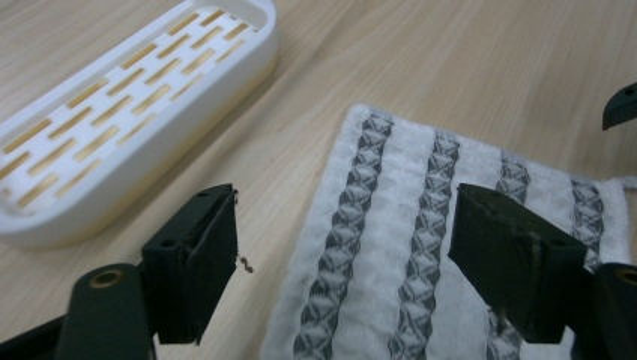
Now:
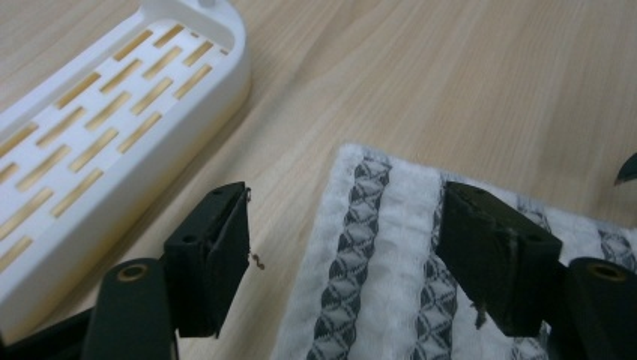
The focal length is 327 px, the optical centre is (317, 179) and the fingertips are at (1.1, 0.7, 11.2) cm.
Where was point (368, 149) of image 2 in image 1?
[374, 109]
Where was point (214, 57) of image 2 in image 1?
[247, 34]
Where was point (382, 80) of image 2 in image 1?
[389, 59]
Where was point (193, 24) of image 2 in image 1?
[231, 9]
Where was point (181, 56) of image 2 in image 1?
[222, 33]
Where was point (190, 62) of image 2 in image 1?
[229, 37]
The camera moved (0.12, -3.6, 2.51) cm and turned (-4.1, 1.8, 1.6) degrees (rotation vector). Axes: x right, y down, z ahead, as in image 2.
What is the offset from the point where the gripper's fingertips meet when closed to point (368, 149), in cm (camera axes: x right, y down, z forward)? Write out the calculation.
Match in image 1: (374, 109)
Lens distortion: small
Without the rotation = (374, 109) rotated by (4.1, -1.8, -1.6) degrees = (362, 83)
Shift in y = 83 - 149 = -66 px
Pixels from centre = 83 - 179 = -96 px
Depth = (focal length * move down - pixels from centre * move ahead) / shift = (327 * (-3.6) - (-96) * 2.51) / (-66) = (-1177.2 - (-240.96)) / (-66) = -936.24 / (-66) = 14.2 cm
Right of the camera = (x - centre x) * depth / focal length = (368 - 317) * 14.2 / 327 = 2.2 cm
Down from the camera = (y - centre y) * depth / focal length = (149 - 179) * 14.2 / 327 = -1.3 cm
From the fingertips = (right, down, depth) - fingertips = (2.2, -1.3, 14.2) - (1.1, 0.7, 11.2) = (1.1, -2.0, 3.0) cm
Would closing now pinch that exact spot? no
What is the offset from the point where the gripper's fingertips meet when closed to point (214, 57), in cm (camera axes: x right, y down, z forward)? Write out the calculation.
Match in image 1: (247, 34)
Lens distortion: small
Without the rotation = (247, 34) rotated by (4.1, -1.8, -1.6) degrees = (229, 6)
Shift in y = 6 - 57 = -51 px
Pixels from centre = 6 - 179 = -173 px
Depth = (focal length * move down - pixels from centre * move ahead) / shift = (327 * (-3.6) - (-173) * 2.51) / (-51) = (-1177.2 - (-434.23)) / (-51) = -742.97 / (-51) = 14.6 cm
Right of the camera = (x - centre x) * depth / focal length = (214 - 317) * 14.6 / 327 = -4.6 cm
Down from the camera = (y - centre y) * depth / focal length = (57 - 179) * 14.6 / 327 = -5.4 cm
From the fingertips = (right, down, depth) - fingertips = (-4.6, -5.4, 14.6) - (1.1, 0.7, 11.2) = (-5.7, -6.1, 3.4) cm
Would closing now pinch that exact spot? no
